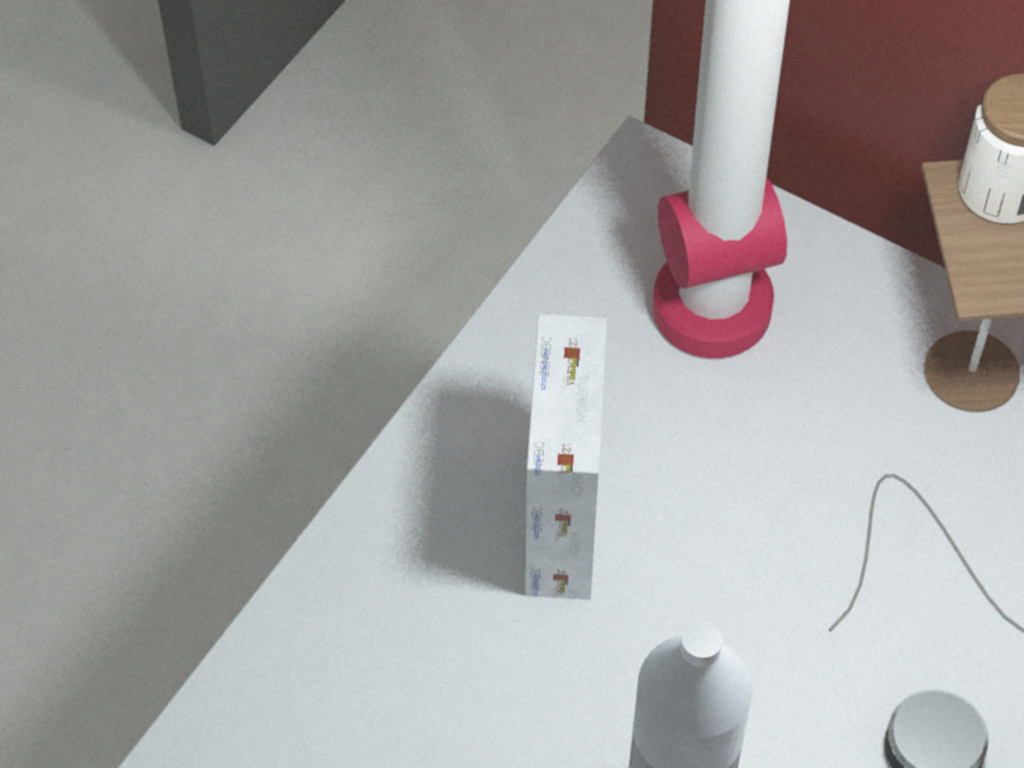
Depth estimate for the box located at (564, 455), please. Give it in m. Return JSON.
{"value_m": 1.92}
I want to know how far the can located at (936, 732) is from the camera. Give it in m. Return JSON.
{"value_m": 1.99}
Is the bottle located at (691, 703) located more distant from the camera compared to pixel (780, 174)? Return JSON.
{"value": false}
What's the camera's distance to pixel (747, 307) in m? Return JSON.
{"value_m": 2.23}
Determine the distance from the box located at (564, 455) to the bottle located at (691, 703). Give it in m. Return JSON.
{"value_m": 0.26}
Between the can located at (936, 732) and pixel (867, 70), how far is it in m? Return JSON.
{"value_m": 0.64}
